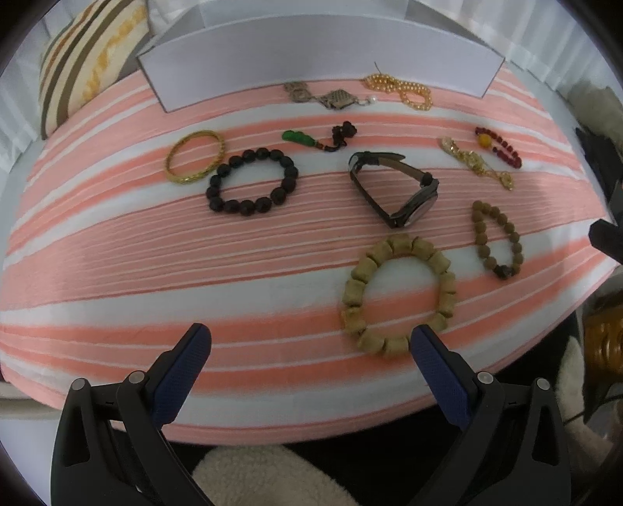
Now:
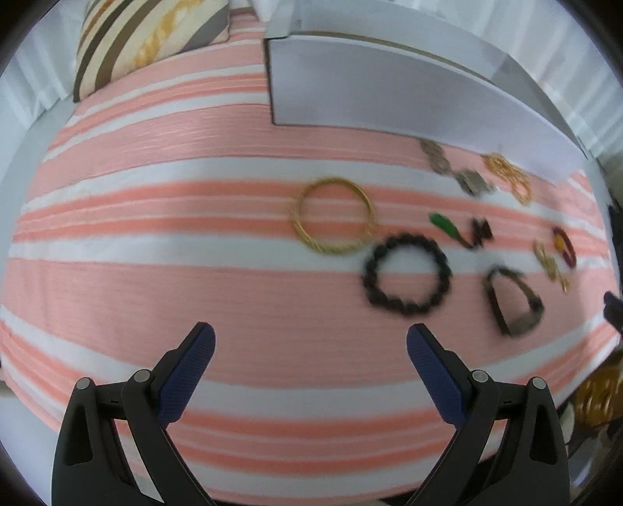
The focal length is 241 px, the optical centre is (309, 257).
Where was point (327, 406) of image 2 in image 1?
[179, 308]
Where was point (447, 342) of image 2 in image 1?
[301, 238]
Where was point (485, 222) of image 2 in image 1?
[346, 122]
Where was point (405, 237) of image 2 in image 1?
[247, 154]
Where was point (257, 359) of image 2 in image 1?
[134, 272]
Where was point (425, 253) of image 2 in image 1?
[270, 162]
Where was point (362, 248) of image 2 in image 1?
[209, 172]
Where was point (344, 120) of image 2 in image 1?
[214, 91]
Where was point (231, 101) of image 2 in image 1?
[143, 106]
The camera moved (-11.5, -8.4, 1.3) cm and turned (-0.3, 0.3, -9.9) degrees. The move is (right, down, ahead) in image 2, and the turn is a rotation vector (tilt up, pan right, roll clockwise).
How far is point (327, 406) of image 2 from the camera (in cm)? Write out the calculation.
Match in image 1: (179, 308)
Lens distortion: too large to triangulate
Depth by eye ~ 14.5 cm
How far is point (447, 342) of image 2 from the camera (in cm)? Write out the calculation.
Match in image 1: (301, 238)
Lens distortion: too large to triangulate
Depth by eye ~ 16.1 cm
